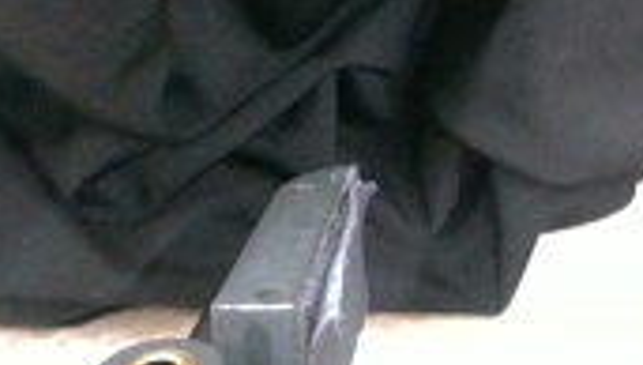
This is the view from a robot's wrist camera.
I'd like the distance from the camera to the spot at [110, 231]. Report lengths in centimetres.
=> 13.3 centimetres
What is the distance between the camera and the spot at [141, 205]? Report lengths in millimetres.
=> 130 millimetres
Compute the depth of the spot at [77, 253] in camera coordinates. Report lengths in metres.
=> 0.129 metres
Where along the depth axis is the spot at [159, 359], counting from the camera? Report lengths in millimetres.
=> 72 millimetres
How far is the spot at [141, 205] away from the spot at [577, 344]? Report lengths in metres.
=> 0.078 metres
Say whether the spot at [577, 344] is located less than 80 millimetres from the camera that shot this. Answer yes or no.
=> No
